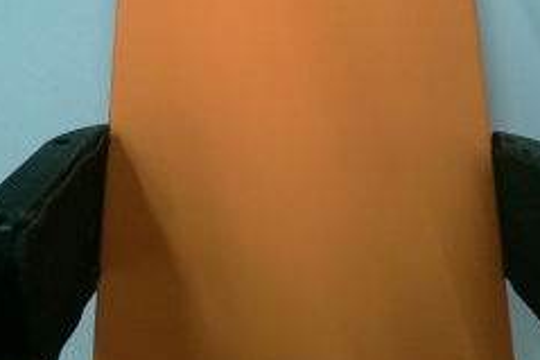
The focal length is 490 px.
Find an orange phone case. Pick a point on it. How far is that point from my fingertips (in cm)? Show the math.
Where the fingertips would meet: at (286, 155), depth: about 11.2 cm
Orange phone case: at (303, 247), depth: about 7.9 cm
Ahead = object depth - fingertip depth = 7.9 - 11.2 = -3.3 cm
Right of the fingertips: about 0.0 cm
Down from the fingertips: about 1.2 cm
Straight-line distance = sqrt(ahead^2 + right^2 + down^2) = sqrt((-3.3)^2 + 0.0^2 + 1.2^2) = 3.5 cm
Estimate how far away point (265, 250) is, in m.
0.08
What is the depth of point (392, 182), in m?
0.08
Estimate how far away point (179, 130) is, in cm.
8.3
